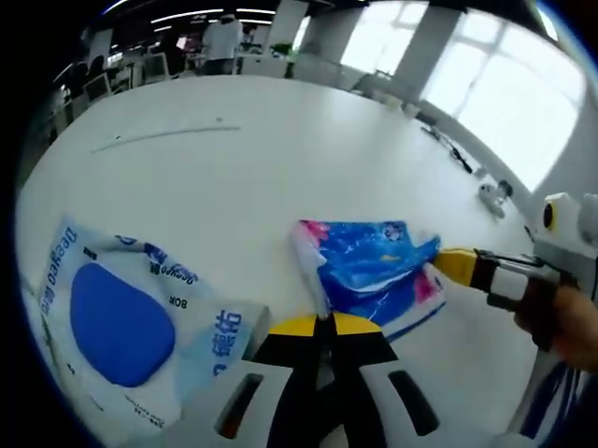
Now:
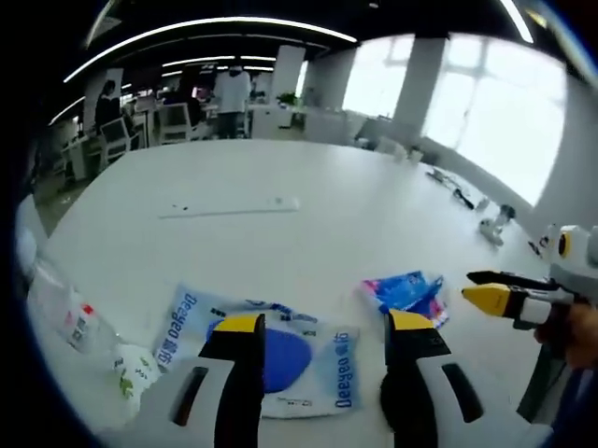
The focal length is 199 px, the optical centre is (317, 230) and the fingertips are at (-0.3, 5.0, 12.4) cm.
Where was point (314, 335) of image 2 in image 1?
[183, 307]
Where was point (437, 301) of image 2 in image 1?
[427, 275]
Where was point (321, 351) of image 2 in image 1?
[191, 339]
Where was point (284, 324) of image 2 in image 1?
[152, 279]
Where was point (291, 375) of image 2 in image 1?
[144, 369]
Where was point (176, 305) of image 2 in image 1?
[56, 242]
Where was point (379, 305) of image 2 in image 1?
[319, 265]
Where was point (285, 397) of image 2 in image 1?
[133, 398]
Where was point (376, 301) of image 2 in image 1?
[316, 256]
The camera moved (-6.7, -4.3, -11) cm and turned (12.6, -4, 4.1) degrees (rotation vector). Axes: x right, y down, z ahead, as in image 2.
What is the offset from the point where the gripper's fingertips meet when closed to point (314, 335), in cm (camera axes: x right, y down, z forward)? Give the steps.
Same point in image 1: (183, 307)
Lens distortion: too large to triangulate
Estimated depth ≈ 19.7 cm
Right of the camera ≈ -0.4 cm
Down from the camera ≈ 11.6 cm
From the fingertips = (right, down, depth) - fingertips = (-0.4, 11.6, 19.7) - (-0.3, 5.0, 12.4) = (-0.1, 6.6, 7.3) cm
Between the fingers? no
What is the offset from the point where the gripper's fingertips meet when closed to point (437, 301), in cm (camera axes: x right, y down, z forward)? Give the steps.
Same point in image 1: (427, 275)
Lens distortion: too large to triangulate
Estimated depth ≈ 26.7 cm
Right of the camera ≈ 19.5 cm
Down from the camera ≈ 11.5 cm
From the fingertips = (right, down, depth) - fingertips = (19.5, 11.5, 26.7) - (-0.3, 5.0, 12.4) = (19.8, 6.5, 14.3) cm
Between the fingers? no
